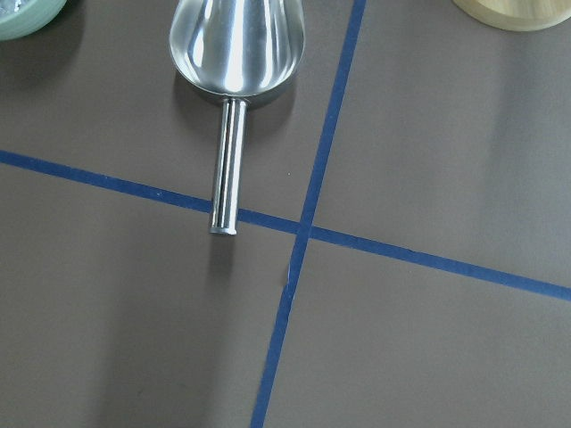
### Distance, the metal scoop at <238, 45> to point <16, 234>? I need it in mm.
224 millimetres

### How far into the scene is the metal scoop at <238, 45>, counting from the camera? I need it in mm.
310 millimetres

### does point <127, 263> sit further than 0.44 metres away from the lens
no

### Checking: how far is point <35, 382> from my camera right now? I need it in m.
0.311 metres

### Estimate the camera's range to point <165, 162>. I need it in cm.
32.7 centimetres

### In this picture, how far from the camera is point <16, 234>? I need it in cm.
31.9 centimetres

